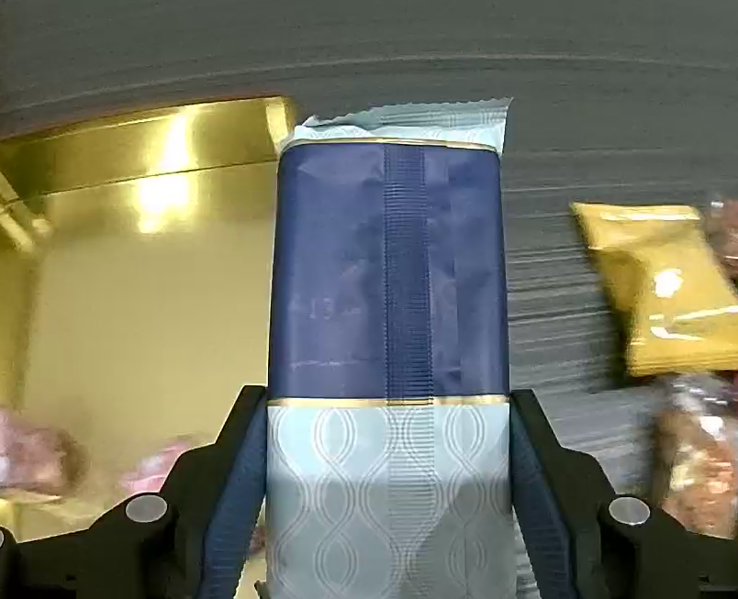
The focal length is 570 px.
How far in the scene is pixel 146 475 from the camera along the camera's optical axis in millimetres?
183

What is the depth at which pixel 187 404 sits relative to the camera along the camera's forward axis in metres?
0.22

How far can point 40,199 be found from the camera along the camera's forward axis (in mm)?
256

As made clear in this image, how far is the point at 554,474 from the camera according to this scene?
0.09 metres

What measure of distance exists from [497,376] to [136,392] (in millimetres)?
166

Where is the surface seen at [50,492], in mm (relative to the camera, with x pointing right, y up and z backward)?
(-124, -78, -187)

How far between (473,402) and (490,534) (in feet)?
0.09

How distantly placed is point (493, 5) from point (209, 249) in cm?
24.7

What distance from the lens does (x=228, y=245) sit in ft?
0.82

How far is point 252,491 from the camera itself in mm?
100

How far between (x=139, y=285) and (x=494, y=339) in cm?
18.0

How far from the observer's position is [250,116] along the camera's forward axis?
0.23 metres

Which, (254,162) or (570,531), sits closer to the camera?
(570,531)

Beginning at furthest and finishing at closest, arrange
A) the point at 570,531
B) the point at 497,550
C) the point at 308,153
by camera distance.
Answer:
the point at 308,153, the point at 497,550, the point at 570,531

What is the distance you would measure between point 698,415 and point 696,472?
2.5 centimetres

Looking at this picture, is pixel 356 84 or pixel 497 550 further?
pixel 356 84

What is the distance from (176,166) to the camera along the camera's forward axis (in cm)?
25.9

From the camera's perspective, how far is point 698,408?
0.21 metres

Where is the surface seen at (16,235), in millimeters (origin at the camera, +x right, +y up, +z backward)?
(-181, 29, -248)

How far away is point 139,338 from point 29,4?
0.32m

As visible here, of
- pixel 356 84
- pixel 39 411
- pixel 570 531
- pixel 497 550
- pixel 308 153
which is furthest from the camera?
pixel 356 84

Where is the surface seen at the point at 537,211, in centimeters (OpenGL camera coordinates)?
(8.3, 4.2, -26.7)
